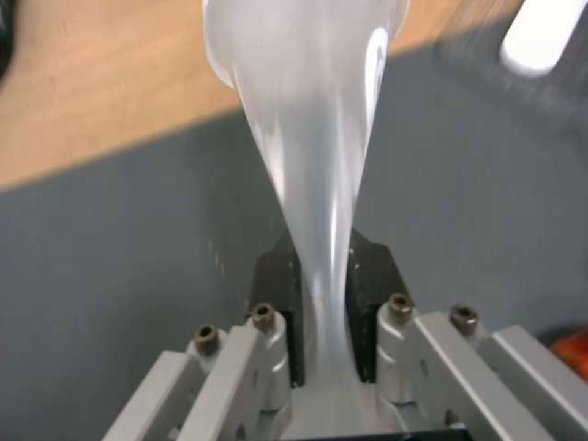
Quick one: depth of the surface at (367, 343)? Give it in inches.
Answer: 4.1 in.
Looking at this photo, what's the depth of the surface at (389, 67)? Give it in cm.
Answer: 23.4 cm.
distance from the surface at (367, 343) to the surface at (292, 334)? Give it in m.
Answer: 0.027 m.
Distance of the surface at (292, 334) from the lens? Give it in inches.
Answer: 4.0 in.
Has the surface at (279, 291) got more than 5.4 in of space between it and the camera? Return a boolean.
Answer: False
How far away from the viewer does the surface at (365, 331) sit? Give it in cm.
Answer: 10.4 cm.
